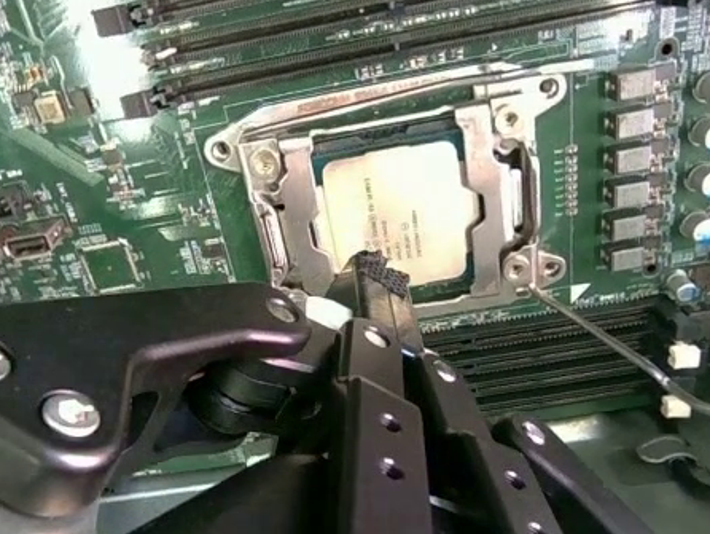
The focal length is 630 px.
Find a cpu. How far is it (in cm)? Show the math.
Pixel: (397, 220)
Opposite edges: (320, 229), (476, 206)
Size in the image = √((476 - 320)² + (229 - 206)²) = 158 px
Real size ≈ 4.6 cm
Distance from the camera = focal length · real size / size in the image = 630 · 4.6 / 158 = 18.3 cm
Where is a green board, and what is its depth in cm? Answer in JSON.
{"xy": [53, 192], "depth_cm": 19.1}
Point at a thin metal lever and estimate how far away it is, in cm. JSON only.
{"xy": [642, 359], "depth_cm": 20.6}
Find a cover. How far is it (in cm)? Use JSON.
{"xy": [502, 192], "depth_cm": 18.0}
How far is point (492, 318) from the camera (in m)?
0.209
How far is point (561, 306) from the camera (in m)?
0.189
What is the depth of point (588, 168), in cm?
18.5
